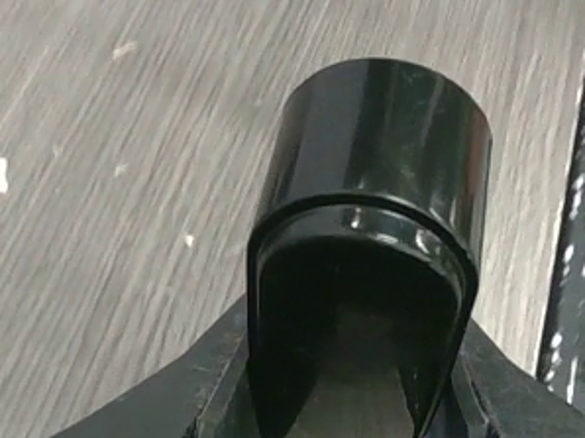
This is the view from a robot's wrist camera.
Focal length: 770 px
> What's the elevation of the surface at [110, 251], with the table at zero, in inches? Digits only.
0.0
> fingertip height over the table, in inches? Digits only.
3.9
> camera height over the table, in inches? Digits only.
9.3
